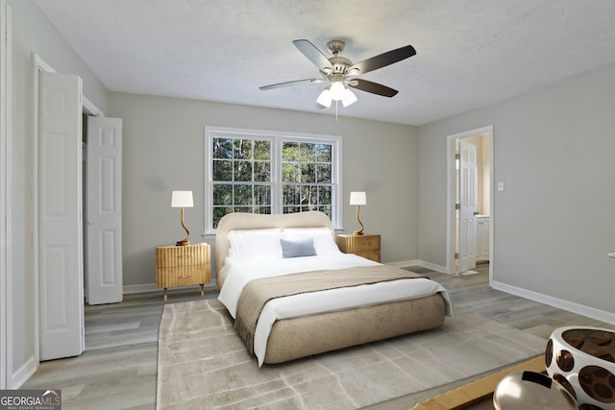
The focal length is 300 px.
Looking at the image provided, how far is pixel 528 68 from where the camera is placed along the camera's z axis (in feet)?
10.6

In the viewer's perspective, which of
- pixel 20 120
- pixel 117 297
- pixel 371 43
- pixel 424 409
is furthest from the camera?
pixel 117 297

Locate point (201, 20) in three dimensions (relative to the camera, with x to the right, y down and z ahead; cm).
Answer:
(-84, -145, 240)

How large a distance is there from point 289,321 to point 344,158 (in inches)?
137

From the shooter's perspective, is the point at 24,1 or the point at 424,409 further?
the point at 24,1

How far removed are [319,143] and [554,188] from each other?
3275 mm

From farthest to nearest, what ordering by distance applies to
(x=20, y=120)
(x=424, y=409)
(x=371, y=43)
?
(x=371, y=43), (x=20, y=120), (x=424, y=409)

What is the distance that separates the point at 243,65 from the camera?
320cm

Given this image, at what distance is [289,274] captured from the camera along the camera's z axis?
2.96 meters

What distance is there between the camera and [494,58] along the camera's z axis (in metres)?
2.99

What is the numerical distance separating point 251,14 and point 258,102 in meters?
2.12

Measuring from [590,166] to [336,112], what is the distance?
3173 millimetres

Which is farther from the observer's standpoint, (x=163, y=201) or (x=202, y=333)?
(x=163, y=201)

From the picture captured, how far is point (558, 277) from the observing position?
3586 mm

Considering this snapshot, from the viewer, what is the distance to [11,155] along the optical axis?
6.43ft

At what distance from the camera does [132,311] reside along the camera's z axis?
11.3 ft

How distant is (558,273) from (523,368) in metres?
3.10

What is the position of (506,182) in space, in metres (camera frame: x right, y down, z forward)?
(2.74, -0.30, 4.19)

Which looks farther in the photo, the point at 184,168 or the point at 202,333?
the point at 184,168

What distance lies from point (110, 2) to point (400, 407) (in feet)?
11.0

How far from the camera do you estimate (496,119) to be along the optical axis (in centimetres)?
432

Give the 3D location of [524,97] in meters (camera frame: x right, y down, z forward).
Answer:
(2.81, -1.40, 3.95)

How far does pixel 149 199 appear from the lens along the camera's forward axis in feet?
13.7
